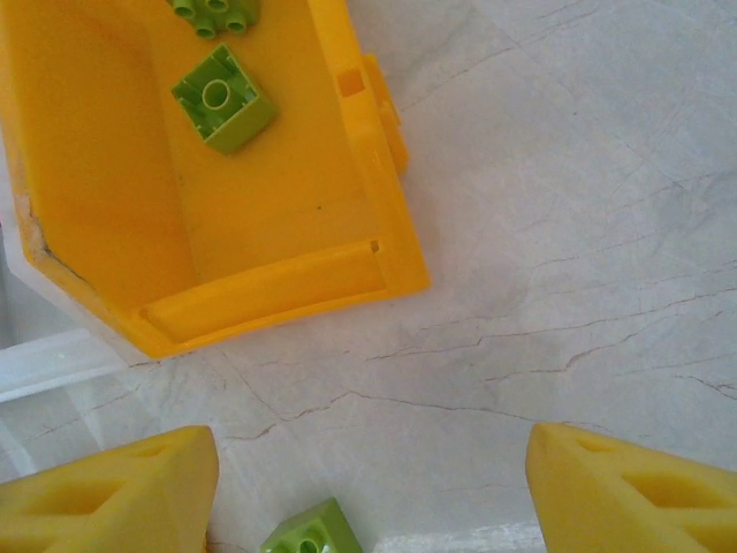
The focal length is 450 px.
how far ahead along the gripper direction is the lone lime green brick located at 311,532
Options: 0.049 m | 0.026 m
0.049 m
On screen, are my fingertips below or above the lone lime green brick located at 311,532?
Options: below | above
above
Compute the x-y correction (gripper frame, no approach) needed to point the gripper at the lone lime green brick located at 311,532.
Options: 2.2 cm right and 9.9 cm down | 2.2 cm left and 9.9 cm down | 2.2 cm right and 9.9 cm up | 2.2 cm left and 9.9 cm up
2.2 cm left and 9.9 cm down
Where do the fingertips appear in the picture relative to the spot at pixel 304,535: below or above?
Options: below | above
above
